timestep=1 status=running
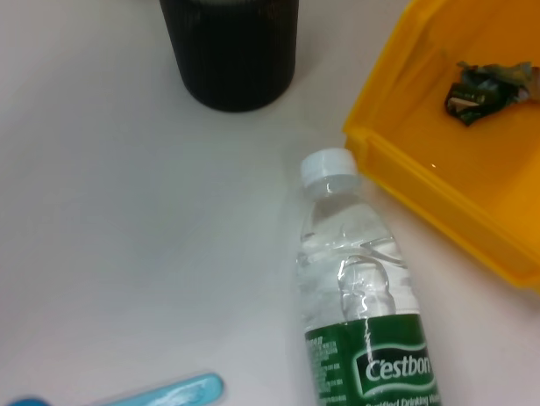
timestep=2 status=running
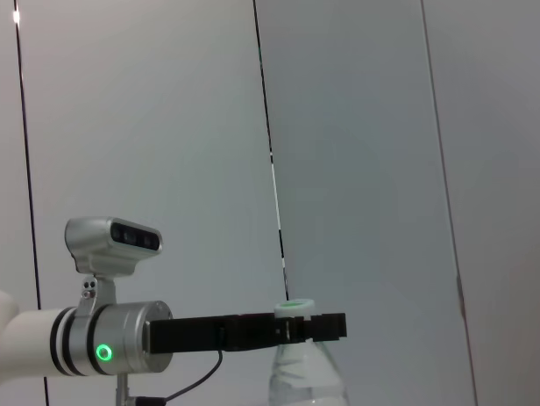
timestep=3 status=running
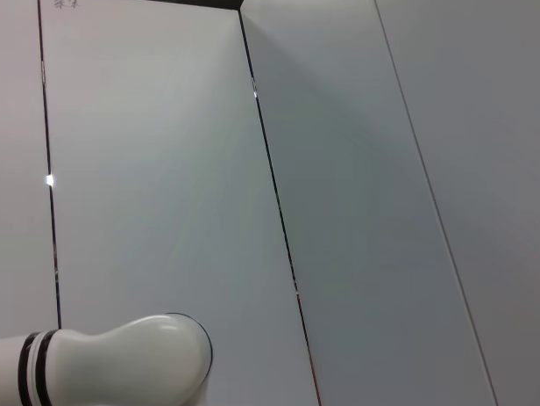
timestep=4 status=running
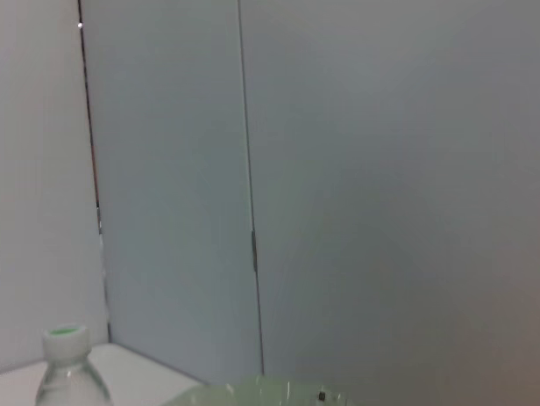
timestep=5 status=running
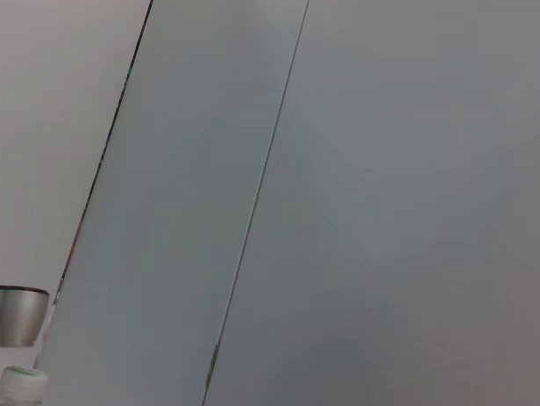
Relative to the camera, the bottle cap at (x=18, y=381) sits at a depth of 376 mm.
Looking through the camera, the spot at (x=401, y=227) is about 505 mm away.
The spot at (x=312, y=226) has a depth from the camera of 575 mm.
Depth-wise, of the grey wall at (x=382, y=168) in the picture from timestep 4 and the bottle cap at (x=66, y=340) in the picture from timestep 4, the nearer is the bottle cap.
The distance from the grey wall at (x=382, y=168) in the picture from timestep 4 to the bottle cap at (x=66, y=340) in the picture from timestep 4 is 288 mm.
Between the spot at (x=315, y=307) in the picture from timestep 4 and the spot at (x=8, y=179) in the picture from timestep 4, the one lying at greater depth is the spot at (x=8, y=179) in the picture from timestep 4.
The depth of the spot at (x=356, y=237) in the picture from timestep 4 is 494 mm.
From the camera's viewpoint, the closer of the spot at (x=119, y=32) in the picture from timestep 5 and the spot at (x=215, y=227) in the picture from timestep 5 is the spot at (x=215, y=227) in the picture from timestep 5.
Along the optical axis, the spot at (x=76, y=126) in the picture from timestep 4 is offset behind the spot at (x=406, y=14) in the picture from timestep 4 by 429 mm.
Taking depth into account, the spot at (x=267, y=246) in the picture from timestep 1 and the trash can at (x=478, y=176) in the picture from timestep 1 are 137 mm apart.
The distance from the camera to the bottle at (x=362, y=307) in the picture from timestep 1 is 255 mm.
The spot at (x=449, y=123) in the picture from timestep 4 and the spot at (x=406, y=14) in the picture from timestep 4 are 97 mm apart.
